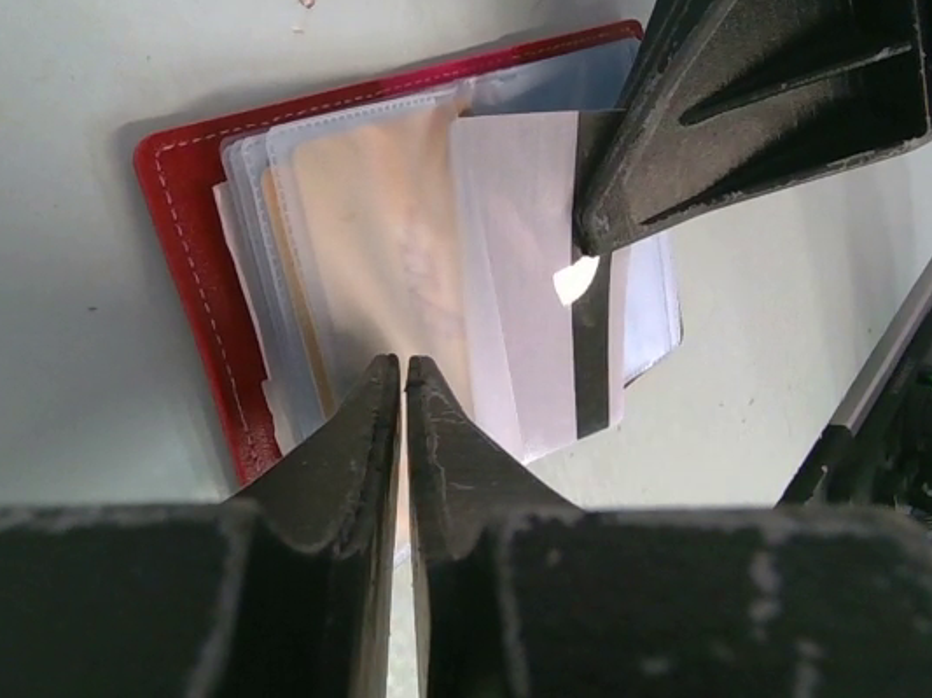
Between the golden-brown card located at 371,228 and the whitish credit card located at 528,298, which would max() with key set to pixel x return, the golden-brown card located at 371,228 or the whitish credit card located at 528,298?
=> the whitish credit card
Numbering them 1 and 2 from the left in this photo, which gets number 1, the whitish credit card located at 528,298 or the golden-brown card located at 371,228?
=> the golden-brown card
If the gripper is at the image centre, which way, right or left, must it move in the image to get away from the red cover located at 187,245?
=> right
